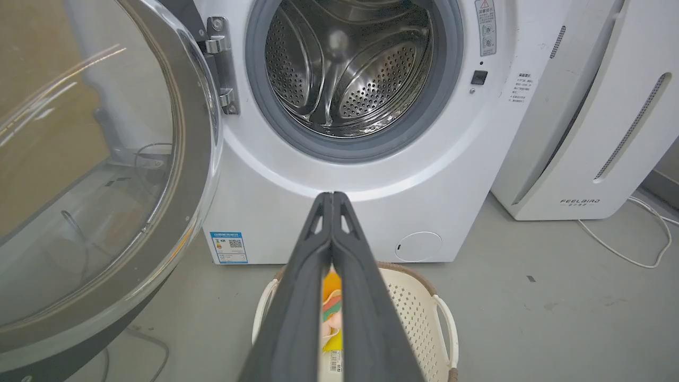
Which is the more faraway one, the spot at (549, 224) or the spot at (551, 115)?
the spot at (549, 224)

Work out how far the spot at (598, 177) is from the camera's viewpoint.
0.723 m

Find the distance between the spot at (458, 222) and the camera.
0.577 m

